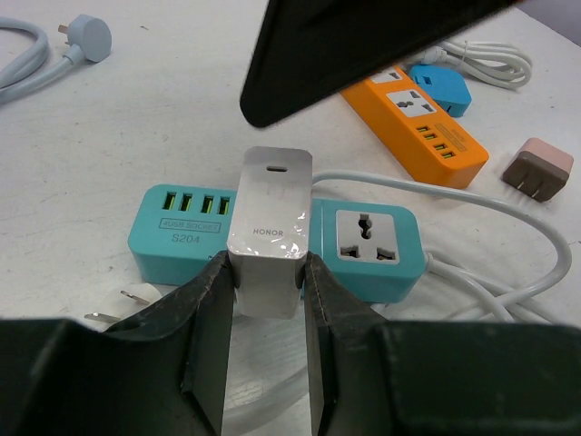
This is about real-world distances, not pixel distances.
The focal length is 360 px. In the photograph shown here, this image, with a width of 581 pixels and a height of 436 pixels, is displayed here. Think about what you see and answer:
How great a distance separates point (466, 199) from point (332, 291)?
0.17 meters

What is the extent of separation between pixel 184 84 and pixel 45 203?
0.16 m

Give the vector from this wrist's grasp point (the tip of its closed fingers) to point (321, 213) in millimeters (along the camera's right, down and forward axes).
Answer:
(27, -21, 56)

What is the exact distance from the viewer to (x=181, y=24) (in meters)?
0.39

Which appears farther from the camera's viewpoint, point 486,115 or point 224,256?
point 486,115

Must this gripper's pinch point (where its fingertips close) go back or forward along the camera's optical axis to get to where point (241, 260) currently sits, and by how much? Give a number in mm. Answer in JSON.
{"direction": "back", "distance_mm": 25}

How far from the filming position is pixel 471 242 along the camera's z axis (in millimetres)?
262

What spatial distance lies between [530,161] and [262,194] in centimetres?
26.0

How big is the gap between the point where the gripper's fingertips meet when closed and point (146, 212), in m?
0.09

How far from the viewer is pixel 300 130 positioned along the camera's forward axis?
0.31 meters

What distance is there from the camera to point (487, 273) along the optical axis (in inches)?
9.73

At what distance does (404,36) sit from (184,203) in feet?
0.49

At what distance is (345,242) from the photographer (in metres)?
0.19

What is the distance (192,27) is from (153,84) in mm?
116

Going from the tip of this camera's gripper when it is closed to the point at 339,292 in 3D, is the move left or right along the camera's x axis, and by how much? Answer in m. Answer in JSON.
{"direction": "right", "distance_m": 0.021}

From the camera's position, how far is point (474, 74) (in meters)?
0.41

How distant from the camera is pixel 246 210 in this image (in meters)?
0.13

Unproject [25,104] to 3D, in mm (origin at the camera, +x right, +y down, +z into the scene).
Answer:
(-207, -93, 283)

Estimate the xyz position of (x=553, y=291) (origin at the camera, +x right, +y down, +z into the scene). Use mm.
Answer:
(188, 49, 246)

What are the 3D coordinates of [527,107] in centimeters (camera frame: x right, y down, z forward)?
(27.1, -12.6, 39.0)

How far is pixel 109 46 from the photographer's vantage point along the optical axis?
333 millimetres

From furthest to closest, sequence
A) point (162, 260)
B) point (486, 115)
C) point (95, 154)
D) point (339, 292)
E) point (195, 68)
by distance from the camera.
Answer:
point (486, 115) > point (195, 68) > point (95, 154) > point (162, 260) > point (339, 292)

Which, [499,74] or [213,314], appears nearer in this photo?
[213,314]

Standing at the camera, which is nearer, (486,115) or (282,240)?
(282,240)

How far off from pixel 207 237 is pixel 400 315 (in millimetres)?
126

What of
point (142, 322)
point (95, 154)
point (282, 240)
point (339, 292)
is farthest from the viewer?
point (95, 154)

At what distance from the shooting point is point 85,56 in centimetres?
31.7
